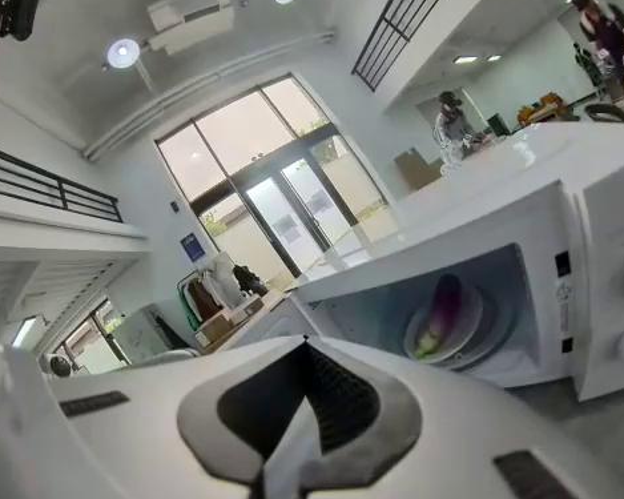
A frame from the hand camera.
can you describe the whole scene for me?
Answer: a tilted wide-angle view from a gripper shows an open microwave with a purple eggplant on a plate inside. behind it is a bright, high-ceilinged room with tall windows, glass doors and a rack of clothes. a few people are in the background on the right.
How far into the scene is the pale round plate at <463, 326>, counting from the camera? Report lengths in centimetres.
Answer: Around 26cm
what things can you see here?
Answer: gripper, microwave, eggplant, plate, clothes rack, cardboard boxes, windows, glass doors, railings, ceiling lights, people
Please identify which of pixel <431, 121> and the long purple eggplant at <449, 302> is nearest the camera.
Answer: The long purple eggplant at <449, 302>
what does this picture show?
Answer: a gripper in front of an open white microwave that has an eggplant on a plate inside, in a large bright room.
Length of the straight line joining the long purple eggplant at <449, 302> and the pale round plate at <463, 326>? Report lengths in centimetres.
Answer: Around 5cm
